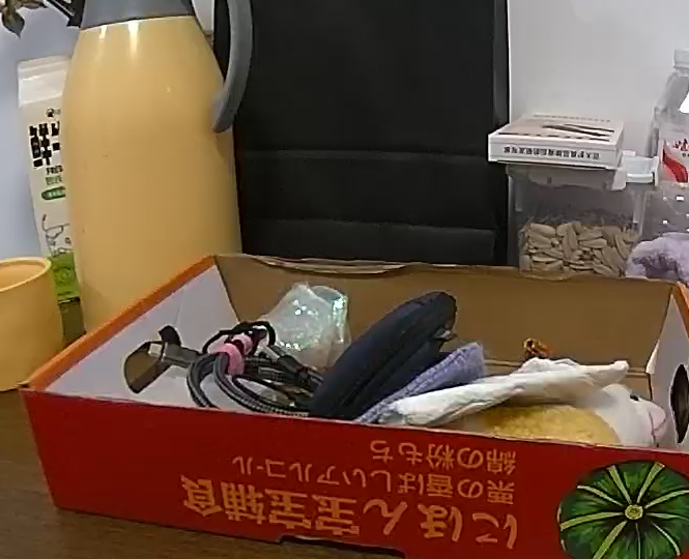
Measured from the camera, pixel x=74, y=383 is 39 centimeters away.
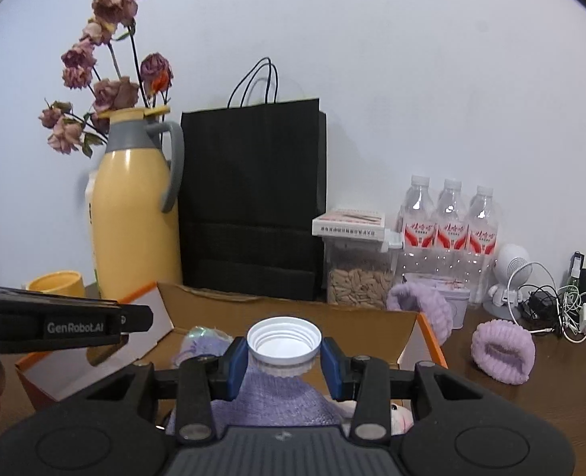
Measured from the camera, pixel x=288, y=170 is 44 centimeters away.
